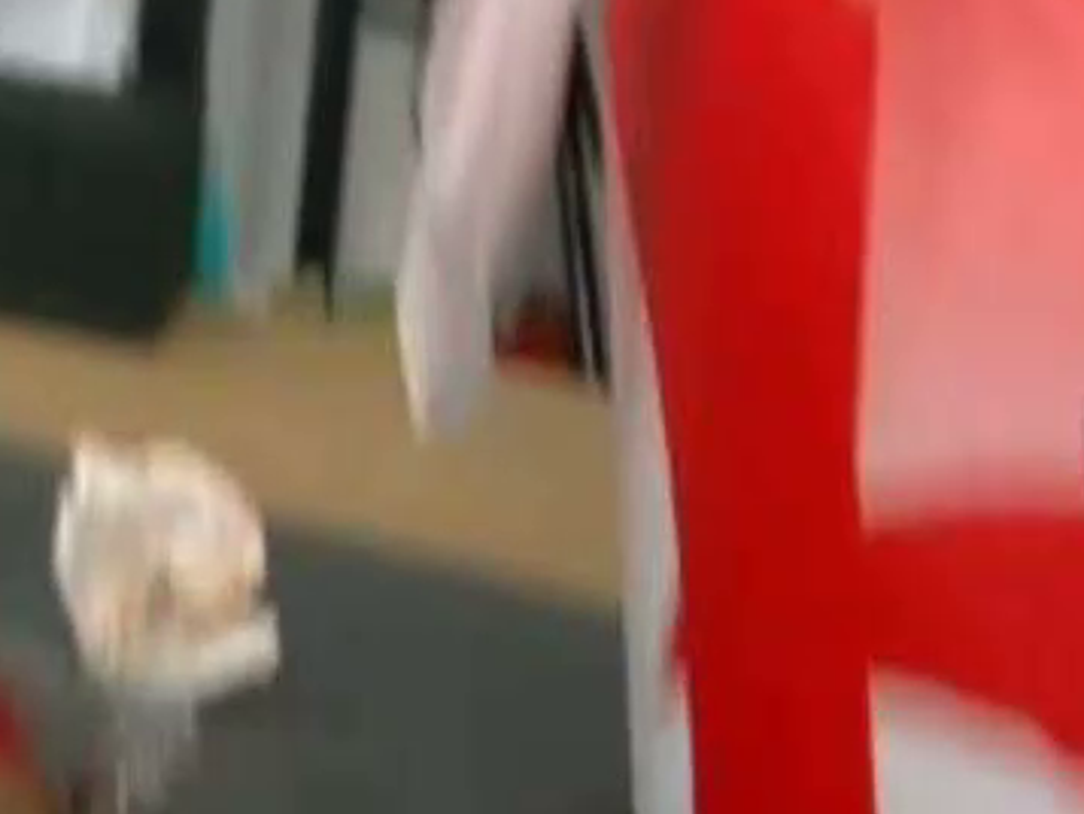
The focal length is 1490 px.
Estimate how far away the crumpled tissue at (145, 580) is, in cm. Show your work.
Actual size ≈ 6.8 cm
Opposite edges: (56, 593), (267, 564)
Size in pixels = √((267 - 56)² + (593 - 564)²) = 213 px
Depth = focal length × actual size / size in pixels = 1490 × 6.8 / 213 = 47.6 cm
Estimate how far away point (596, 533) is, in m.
0.66
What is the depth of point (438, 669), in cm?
51.5
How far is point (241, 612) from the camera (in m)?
0.49
